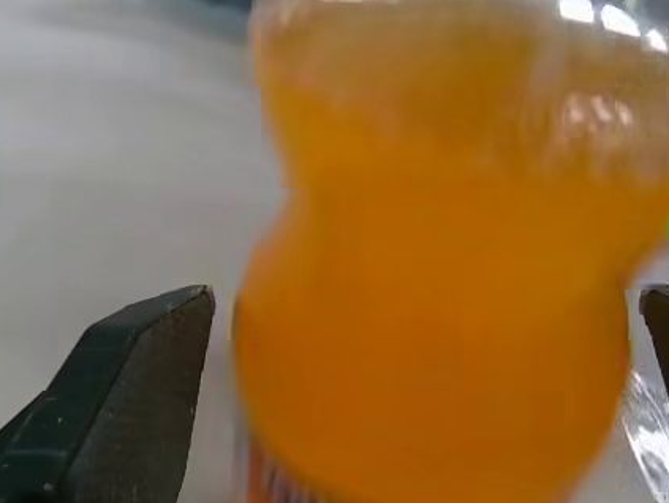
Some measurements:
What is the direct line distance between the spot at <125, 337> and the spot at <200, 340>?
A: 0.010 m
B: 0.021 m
B

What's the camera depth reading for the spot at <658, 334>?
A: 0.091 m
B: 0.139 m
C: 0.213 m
A

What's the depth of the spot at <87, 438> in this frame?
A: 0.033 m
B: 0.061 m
B

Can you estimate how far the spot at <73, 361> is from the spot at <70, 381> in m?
0.003 m.

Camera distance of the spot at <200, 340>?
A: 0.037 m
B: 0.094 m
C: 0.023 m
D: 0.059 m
B

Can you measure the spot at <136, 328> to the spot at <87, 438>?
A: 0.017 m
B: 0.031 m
A

